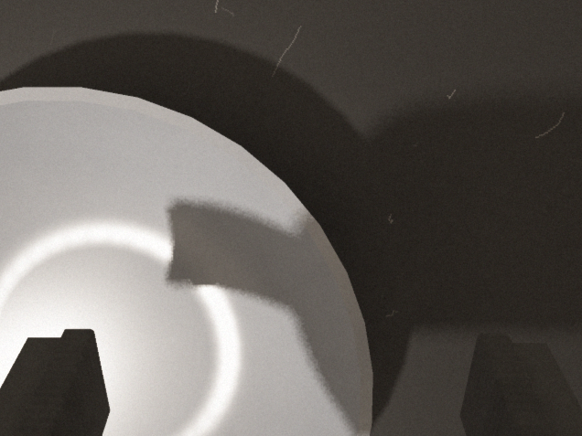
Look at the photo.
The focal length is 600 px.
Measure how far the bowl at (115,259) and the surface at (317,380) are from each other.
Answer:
The straight-line distance between the bowl at (115,259) and the surface at (317,380) is 66 mm.
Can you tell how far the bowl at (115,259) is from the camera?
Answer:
From the viewpoint of this photo, the bowl at (115,259) is 171 mm away.
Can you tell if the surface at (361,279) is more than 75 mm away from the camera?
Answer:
yes
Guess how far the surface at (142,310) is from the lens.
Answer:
From the viewpoint of this photo, the surface at (142,310) is 173 mm away.
